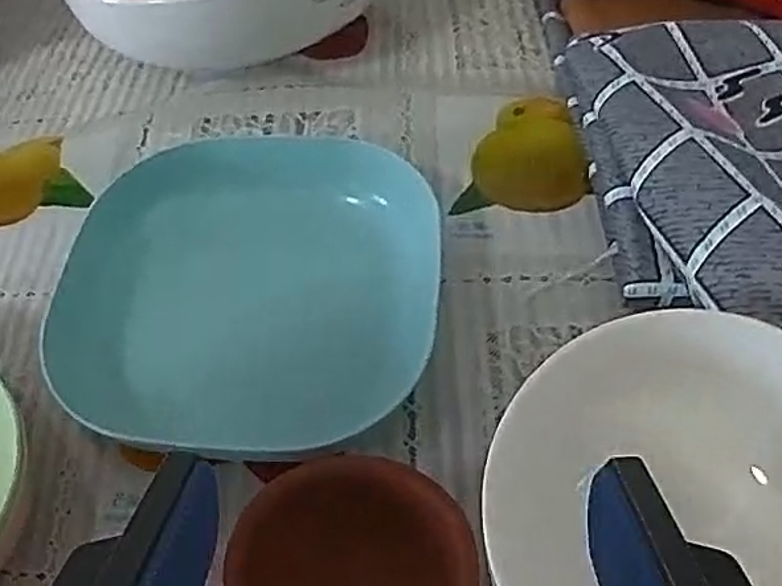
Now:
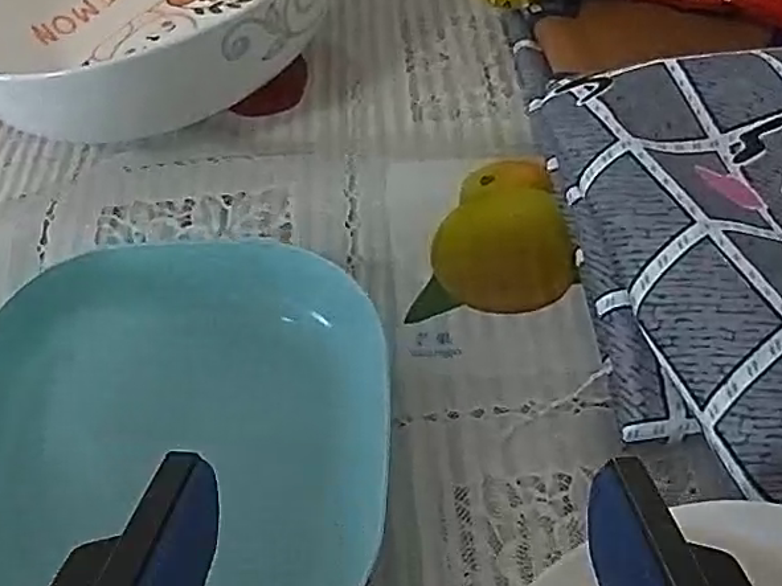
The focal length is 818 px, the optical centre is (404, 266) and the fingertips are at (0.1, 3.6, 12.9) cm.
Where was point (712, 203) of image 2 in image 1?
[698, 120]
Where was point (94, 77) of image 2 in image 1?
[193, 7]
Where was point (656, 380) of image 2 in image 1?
[650, 250]
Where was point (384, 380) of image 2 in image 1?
[436, 245]
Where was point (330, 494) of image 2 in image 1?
[384, 331]
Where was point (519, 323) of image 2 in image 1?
[542, 219]
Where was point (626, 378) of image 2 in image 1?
[626, 253]
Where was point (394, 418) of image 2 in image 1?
[442, 276]
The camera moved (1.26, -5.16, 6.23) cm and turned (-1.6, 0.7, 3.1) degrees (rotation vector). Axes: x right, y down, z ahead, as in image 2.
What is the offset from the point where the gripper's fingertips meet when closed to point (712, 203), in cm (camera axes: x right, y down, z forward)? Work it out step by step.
Match in image 1: (698, 120)
Lens distortion: too large to triangulate
Depth ≈ 23.7 cm
Right of the camera ≈ 9.4 cm
Down from the camera ≈ -1.9 cm
From the fingertips = (right, down, depth) - fingertips = (9.4, -1.9, 23.7) - (0.1, 3.6, 12.9) = (9.3, -5.5, 10.8) cm
Between the fingers? no
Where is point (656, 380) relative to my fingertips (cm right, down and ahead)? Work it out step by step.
Match in image 1: (650, 250)
Lens distortion: small
Without the rotation = (650, 250) rotated by (1.6, -0.7, -3.1) degrees = (638, 214)
Shift in y = 214 - 380 = -166 px
Pixels from centre = 214 - 266 = -52 px
Depth = (focal length × move down - pixels from centre × move ahead) / shift = (818 × (-5.16) - (-52) × 6.23) / (-166) = (-4220.88 - (-323.96)) / (-166) = -3896.92 / (-166) = 23.5 cm
Right of the camera ≈ 7.6 cm
Down from the camera ≈ 3.4 cm
From the fingertips = (right, down, depth) - fingertips = (7.6, 3.4, 23.5) - (0.1, 3.6, 12.9) = (7.5, -0.2, 10.6) cm
Between the fingers? no
